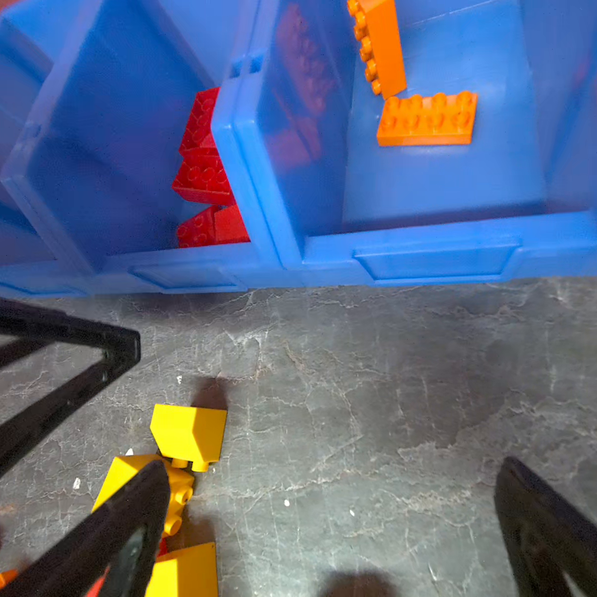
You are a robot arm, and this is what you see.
If the orange brick near (384, 81) were mistakenly moved to exactly where the yellow lego near (185, 428) is, would it shift to the left or right?
left
Suppose the orange brick near (384, 81) stays put and the yellow lego near (185, 428) is blown away from it. Would the yellow lego near (185, 428) drift to the right in the photo?
no
